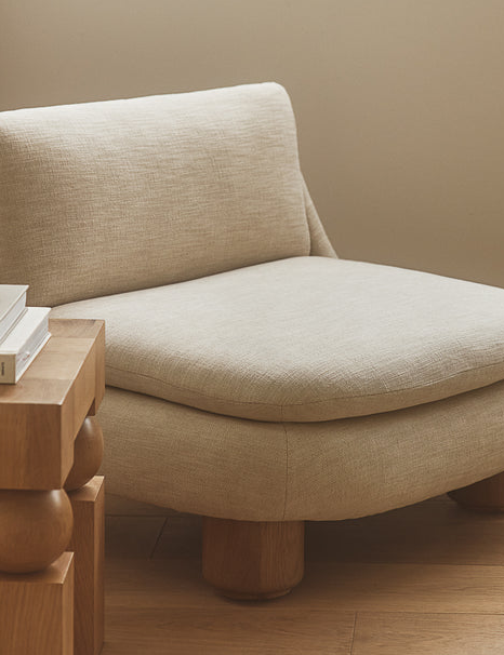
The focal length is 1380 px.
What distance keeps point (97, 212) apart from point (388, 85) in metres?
1.04

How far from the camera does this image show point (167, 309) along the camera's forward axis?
2.29m

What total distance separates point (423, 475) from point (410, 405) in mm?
109

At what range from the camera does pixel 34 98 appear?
129 inches

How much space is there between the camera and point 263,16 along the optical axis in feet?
10.4

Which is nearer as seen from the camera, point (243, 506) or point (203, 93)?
point (243, 506)

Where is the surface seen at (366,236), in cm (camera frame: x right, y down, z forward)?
(27, -22, 328)

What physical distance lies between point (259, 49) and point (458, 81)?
0.47 meters

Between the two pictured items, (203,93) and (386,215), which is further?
(386,215)

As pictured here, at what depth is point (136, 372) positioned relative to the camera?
2142mm

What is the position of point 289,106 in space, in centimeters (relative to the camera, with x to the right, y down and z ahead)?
(7, -44, 276)

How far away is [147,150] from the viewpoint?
8.21 ft

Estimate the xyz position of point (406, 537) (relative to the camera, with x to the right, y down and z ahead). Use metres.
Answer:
(0.26, 0.36, 2.37)

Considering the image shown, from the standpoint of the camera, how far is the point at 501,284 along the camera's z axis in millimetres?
3280

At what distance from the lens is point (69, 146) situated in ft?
7.86

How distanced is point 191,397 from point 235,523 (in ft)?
0.68

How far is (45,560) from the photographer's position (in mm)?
1618

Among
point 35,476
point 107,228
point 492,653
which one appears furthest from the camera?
point 107,228

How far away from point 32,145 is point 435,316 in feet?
2.41

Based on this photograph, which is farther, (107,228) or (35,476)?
(107,228)

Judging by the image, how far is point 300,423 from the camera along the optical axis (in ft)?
6.70

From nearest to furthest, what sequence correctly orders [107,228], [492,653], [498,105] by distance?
[492,653], [107,228], [498,105]

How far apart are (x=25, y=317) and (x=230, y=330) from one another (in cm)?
49
